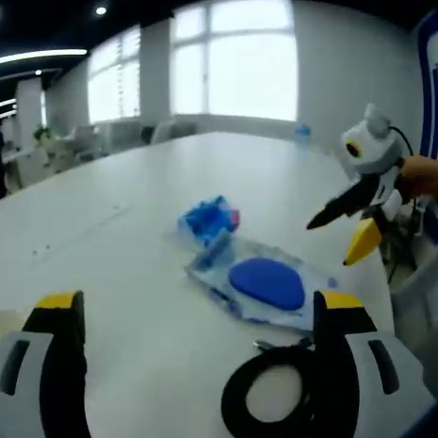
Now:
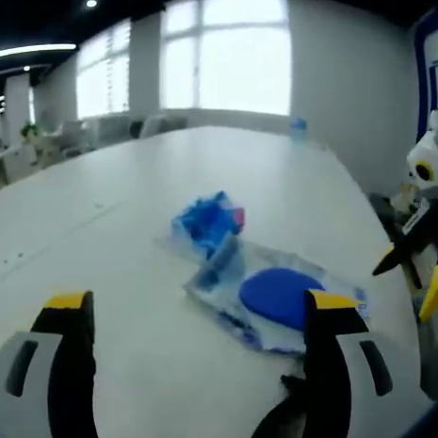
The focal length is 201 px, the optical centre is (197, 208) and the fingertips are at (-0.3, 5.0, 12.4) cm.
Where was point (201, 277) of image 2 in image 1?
[199, 261]
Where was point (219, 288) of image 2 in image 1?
[212, 270]
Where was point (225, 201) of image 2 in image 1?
[224, 204]
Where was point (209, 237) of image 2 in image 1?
[208, 232]
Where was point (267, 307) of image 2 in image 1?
[250, 286]
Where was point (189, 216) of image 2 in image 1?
[192, 215]
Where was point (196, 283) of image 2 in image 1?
[195, 266]
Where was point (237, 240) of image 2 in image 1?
[230, 235]
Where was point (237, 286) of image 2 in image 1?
[227, 270]
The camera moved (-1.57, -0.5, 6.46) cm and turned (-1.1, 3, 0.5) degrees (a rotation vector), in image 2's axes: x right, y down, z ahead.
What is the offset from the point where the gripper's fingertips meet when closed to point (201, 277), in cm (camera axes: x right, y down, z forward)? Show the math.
Match in image 1: (199, 261)
Lens distortion: small
Without the rotation = (199, 261) rotated by (1.1, -3, -0.5) degrees = (189, 257)
Disparity in y = 257 - 277 = -20 px
Pixels from centre = 257 - 208 = 49 px
Depth = (focal length * move down - pixels from centre * move ahead) / disparity = (201 * (-0.5) - 49 * 6.46) / (-20) = (-100.5 - 316.54) / (-20) = -417.04 / (-20) = 20.9 cm
Right of the camera: about 0.5 cm
Down from the camera: about 7.4 cm
From the fingertips = (right, down, depth) - fingertips = (0.5, 7.4, 20.9) - (-0.3, 5.0, 12.4) = (0.8, 2.4, 8.5) cm
Would closing now pinch that exact spot? no
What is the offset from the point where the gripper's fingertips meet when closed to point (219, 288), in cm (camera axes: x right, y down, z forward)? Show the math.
Match in image 1: (212, 270)
Lens distortion: too large to triangulate
Depth by eye: about 19.8 cm
Right of the camera: about 2.3 cm
Down from the camera: about 8.4 cm
From the fingertips = (right, down, depth) - fingertips = (2.3, 8.4, 19.8) - (-0.3, 5.0, 12.4) = (2.6, 3.4, 7.4) cm
Would closing now pinch that exact spot? no
